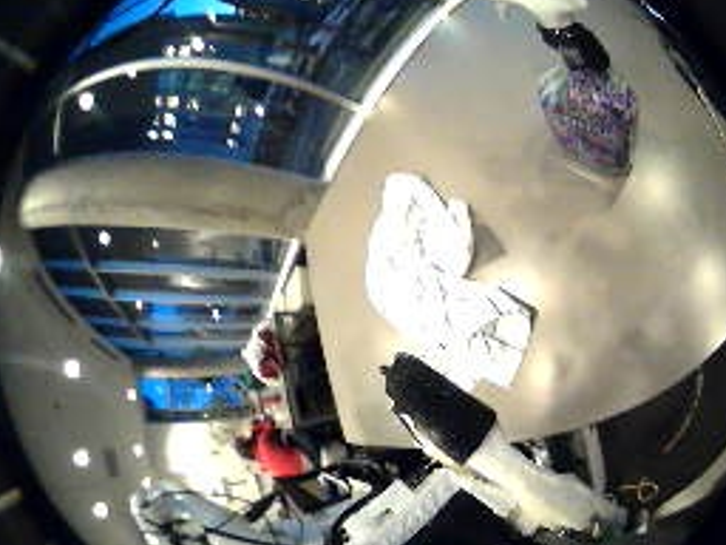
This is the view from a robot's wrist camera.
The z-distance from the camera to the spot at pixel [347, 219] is 71.9 cm.
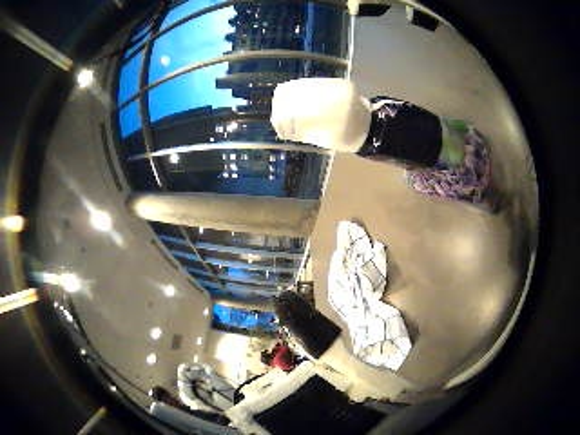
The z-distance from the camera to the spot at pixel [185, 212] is 177.3 cm.
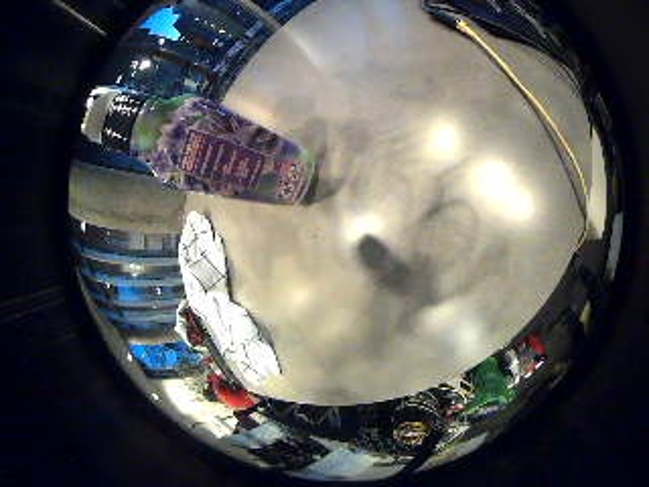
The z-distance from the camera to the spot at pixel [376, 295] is 12.0 cm.
